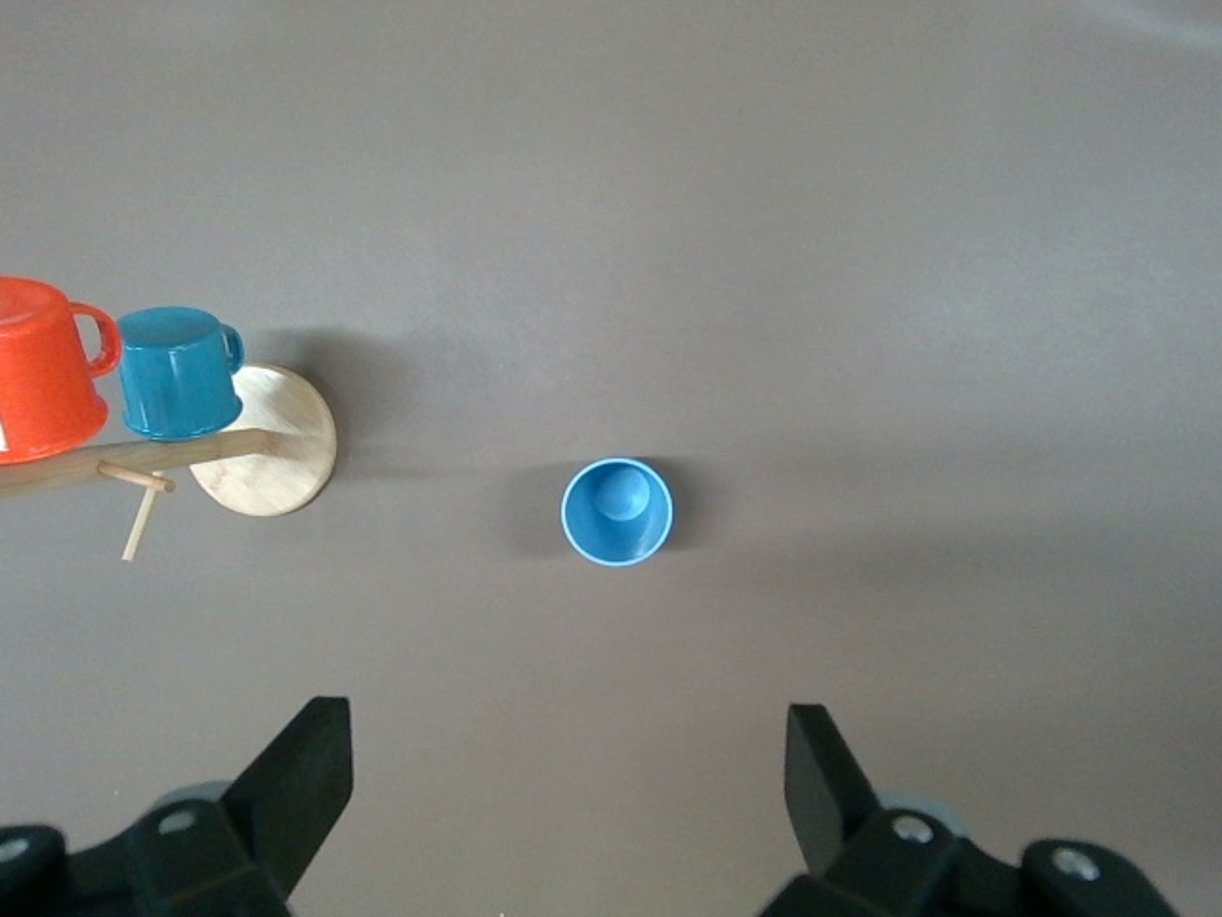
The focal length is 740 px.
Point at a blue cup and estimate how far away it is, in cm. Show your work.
Position in the image: (180, 362)
Opposite edges: (181, 306), (181, 440)
Size in pixels = 440 - 306 = 134 px
True size: about 9.2 cm
Depth = focal length * true size / size in pixels = 740 * 9.2 / 134 = 50.8 cm
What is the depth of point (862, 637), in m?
0.64
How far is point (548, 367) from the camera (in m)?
0.62
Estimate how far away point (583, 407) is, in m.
0.62
